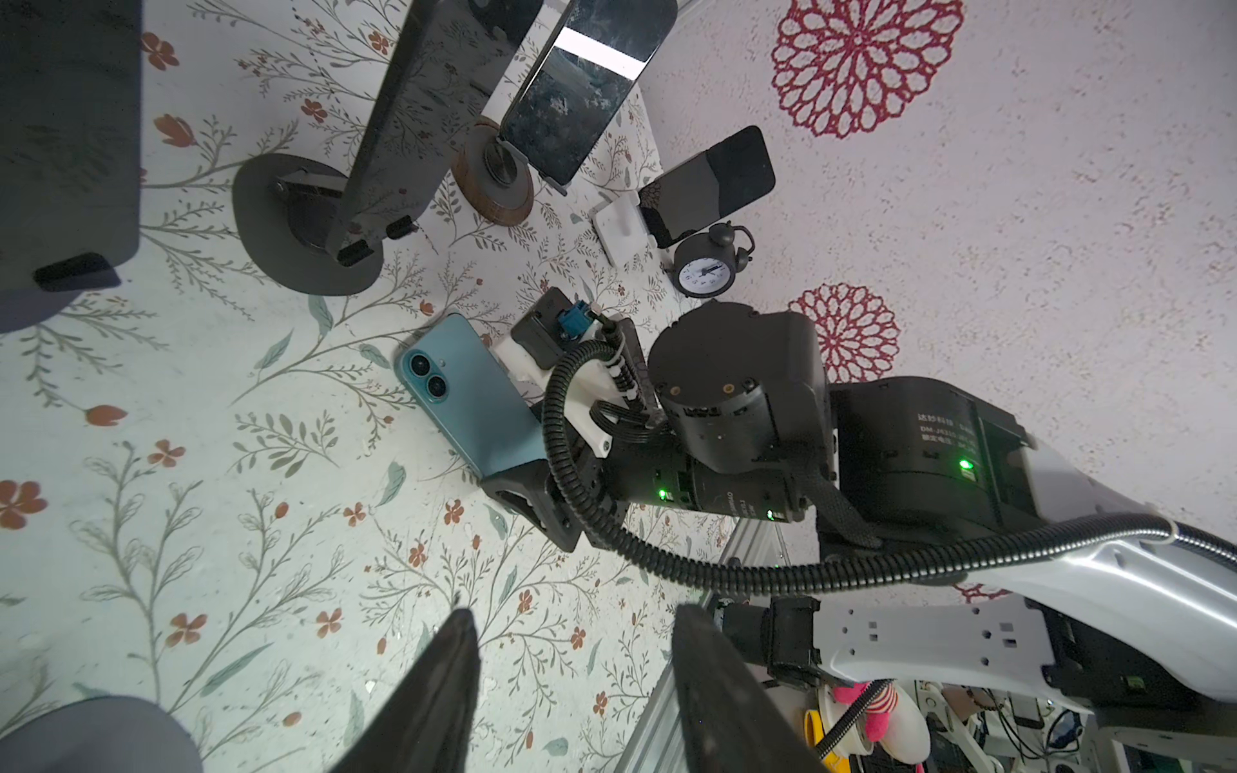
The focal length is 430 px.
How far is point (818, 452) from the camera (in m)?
0.191
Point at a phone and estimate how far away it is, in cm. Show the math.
Position in the image: (723, 178)
Edge pixels: (692, 158), (724, 216)
Size in pixels = √((724 − 692)² + (216 − 158)²) = 66 px
Real size ≈ 7.2 cm
Depth = focal length × real size / size in pixels = 430 × 7.2 / 66 = 46.9 cm
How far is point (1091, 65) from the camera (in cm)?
46.1
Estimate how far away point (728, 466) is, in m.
0.204
